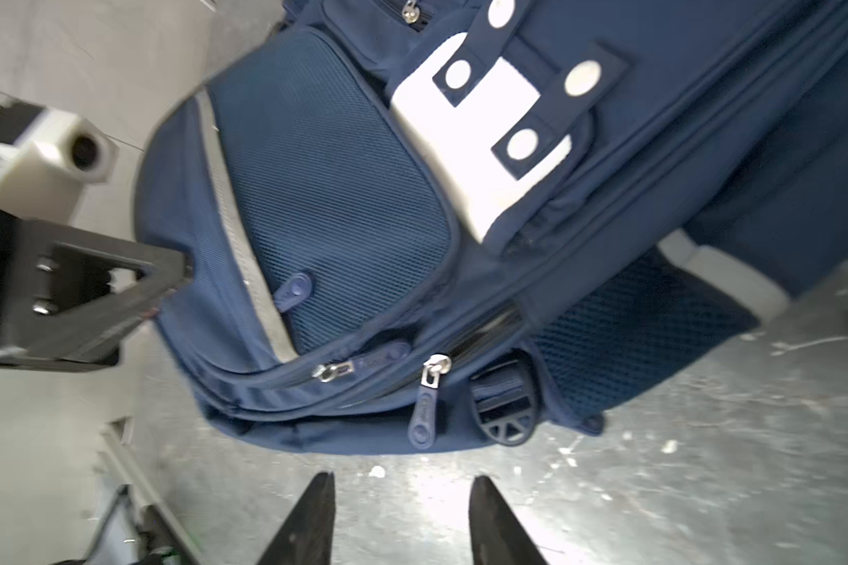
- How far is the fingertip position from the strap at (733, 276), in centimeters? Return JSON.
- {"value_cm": 14.3}
